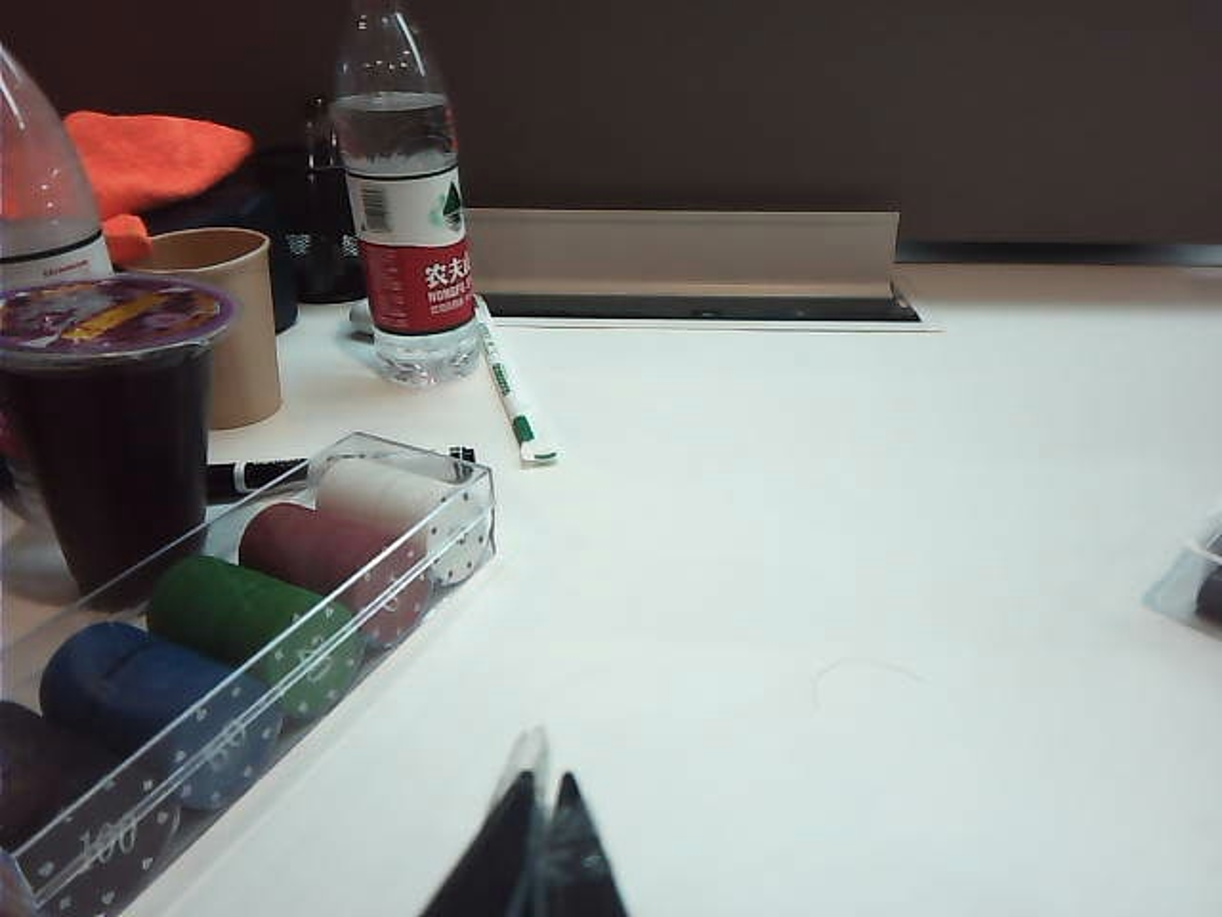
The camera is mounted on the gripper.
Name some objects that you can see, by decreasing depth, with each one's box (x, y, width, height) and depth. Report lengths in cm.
- orange cloth: [65, 111, 187, 153], 54.5 cm
- brown paper cup: [126, 227, 157, 203], 46.8 cm
- white green marker: [475, 296, 84, 168], 45.1 cm
- plastic water bottle: [330, 0, 149, 386], 45.0 cm
- black marker: [206, 458, 103, 46], 41.0 cm
- white cylinder: [315, 458, 176, 127], 34.7 cm
- plastic water bottle: [0, 44, 113, 244], 34.0 cm
- dark purple sealed cup: [0, 275, 235, 333], 29.5 cm
- green cylinder: [147, 556, 218, 162], 29.2 cm
- blue cylinder: [40, 623, 243, 187], 26.1 cm
- clear plastic box: [0, 434, 495, 483], 22.9 cm

